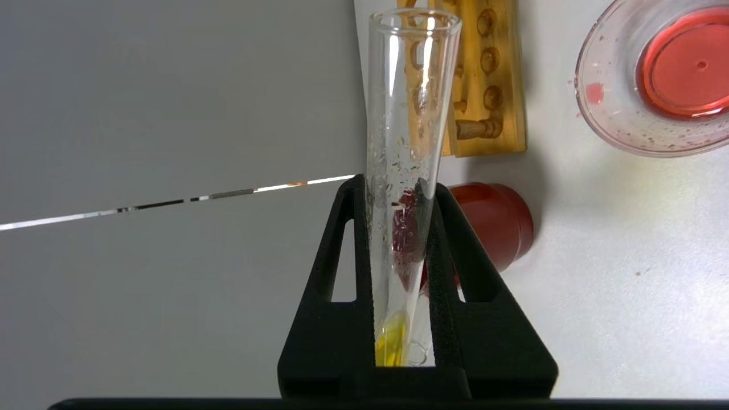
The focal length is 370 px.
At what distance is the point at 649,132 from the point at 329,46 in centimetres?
34.2

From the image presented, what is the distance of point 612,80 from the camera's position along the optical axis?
23.2 centimetres

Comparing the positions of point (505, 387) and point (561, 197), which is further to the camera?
point (561, 197)

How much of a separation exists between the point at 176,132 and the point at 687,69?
0.396m

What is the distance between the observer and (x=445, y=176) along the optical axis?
1.213 ft

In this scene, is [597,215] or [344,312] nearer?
[344,312]

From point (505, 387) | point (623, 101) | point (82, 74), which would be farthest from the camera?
point (82, 74)

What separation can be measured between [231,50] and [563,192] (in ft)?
1.125

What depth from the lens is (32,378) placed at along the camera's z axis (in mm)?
314

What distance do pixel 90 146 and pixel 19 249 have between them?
102 mm

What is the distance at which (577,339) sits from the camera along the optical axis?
0.941 feet

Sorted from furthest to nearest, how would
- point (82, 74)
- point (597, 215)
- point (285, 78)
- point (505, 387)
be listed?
point (285, 78) > point (82, 74) > point (597, 215) > point (505, 387)

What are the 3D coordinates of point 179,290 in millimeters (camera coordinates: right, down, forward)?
(-184, 89, 369)

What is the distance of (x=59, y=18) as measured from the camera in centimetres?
31.1

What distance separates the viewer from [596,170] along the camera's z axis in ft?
0.826

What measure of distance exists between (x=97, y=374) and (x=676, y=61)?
50.3cm

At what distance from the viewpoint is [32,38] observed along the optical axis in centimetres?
30.3

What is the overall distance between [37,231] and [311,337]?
35.6 cm

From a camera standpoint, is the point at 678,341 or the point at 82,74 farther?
the point at 82,74

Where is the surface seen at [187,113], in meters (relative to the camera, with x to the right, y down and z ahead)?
(-0.173, -0.089, 0.365)

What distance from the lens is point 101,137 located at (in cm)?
33.0

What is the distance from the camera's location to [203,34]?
1.211ft

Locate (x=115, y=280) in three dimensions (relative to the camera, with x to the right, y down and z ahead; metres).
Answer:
(-0.230, 0.073, 0.341)
